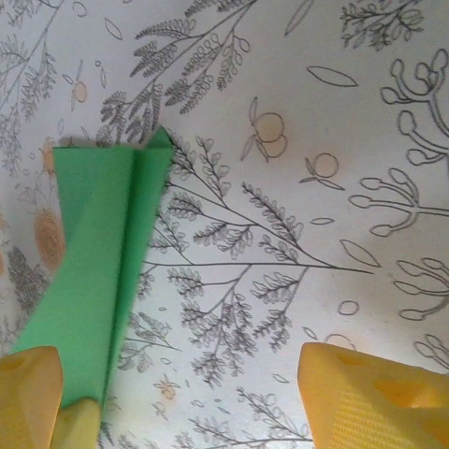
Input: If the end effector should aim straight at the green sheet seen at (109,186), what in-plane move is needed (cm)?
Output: Left 2.6 cm, up 2.6 cm
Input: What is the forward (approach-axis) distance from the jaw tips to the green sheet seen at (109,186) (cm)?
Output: 6.4 cm
